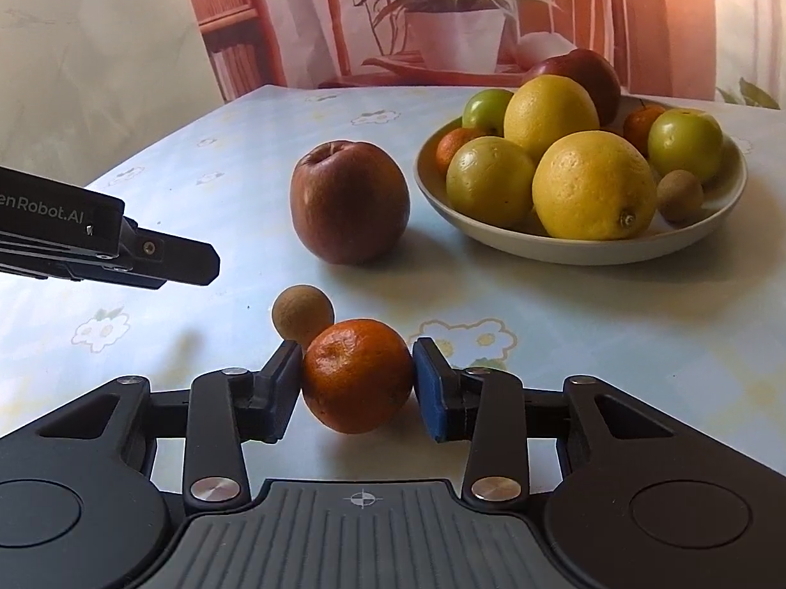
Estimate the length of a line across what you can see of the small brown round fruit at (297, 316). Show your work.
Physical size ≈ 2.5 cm
Edge pixels: (279, 335), (323, 292)
Size in pixels = √((323 - 279)² + (335 - 292)²) = 62 px
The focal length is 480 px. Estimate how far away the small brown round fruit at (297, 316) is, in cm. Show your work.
Distance from the camera = focal length · physical size / size in pixels = 480 · 2.5 / 62 = 19.4 cm
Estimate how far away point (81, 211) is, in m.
0.13
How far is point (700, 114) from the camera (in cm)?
20.8
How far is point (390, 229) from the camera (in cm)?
23.2
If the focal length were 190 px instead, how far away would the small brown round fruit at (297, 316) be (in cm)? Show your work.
Distance from the camera = focal length · physical size / size in pixels = 190 · 2.5 / 62 = 7.7 cm
